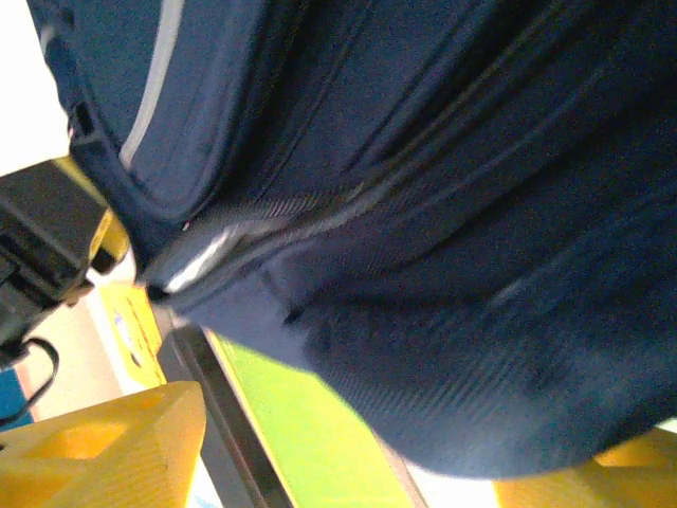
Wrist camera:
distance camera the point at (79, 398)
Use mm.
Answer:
It's about 745 millimetres away.
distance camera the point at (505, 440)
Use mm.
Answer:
It's about 68 millimetres away.
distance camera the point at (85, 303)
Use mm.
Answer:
It's about 811 millimetres away.
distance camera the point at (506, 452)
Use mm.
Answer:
It's about 68 millimetres away.
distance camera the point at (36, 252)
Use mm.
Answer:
It's about 215 millimetres away.
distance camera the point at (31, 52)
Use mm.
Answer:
It's about 489 millimetres away.
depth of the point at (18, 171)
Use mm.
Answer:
The depth is 210 millimetres.
